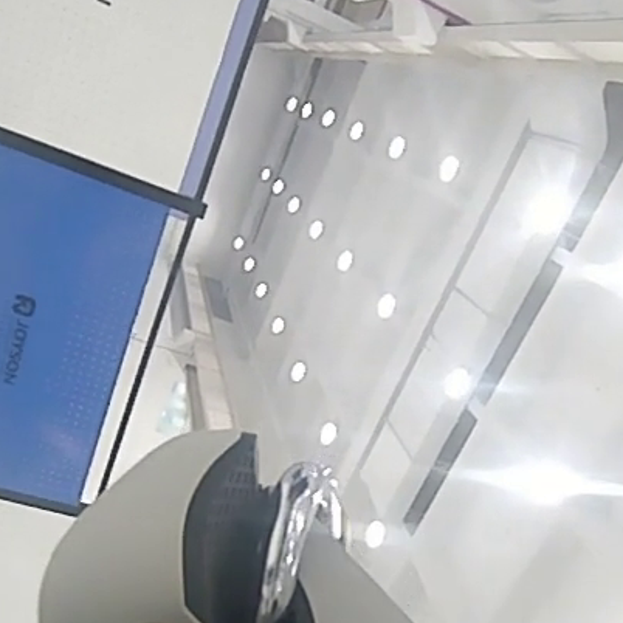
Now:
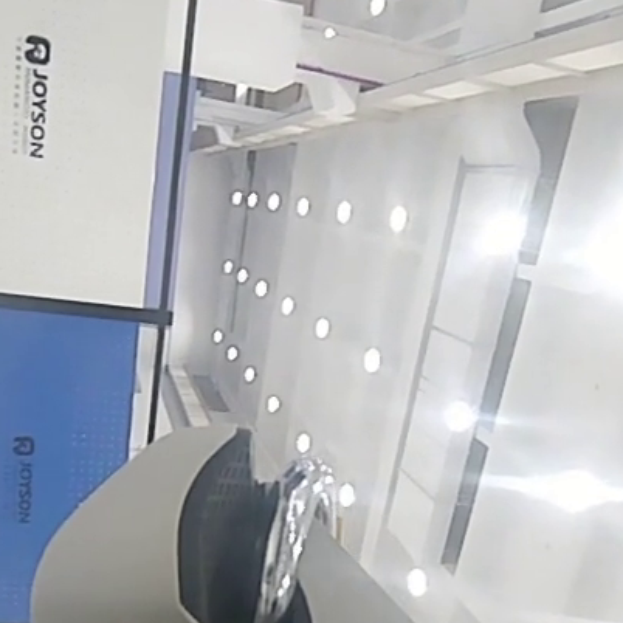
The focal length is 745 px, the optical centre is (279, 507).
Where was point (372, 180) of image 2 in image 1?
[433, 122]
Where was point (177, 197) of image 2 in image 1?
[237, 87]
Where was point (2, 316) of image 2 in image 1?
[26, 166]
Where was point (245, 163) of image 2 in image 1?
[309, 69]
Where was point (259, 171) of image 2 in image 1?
[321, 81]
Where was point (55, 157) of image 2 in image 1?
[122, 8]
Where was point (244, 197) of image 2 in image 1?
[299, 105]
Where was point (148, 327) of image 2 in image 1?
[177, 215]
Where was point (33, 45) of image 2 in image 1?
out of view
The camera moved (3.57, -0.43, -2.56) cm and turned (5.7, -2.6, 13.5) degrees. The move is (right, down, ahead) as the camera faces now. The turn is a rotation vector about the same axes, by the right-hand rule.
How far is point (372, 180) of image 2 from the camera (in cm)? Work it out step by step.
Match in image 1: (433, 122)
Lens distortion: small
With the camera's turn undone = (433, 122) rotated by (-5.7, 2.6, -13.5) degrees = (378, 181)
Disparity in x = 378 − 372 = 6 px, too small to triangulate
Estimated depth ≈ 607.9 cm
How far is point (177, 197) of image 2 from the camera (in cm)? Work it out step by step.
Match in image 1: (237, 87)
Lens distortion: too large to triangulate
Estimated depth ≈ 283.3 cm
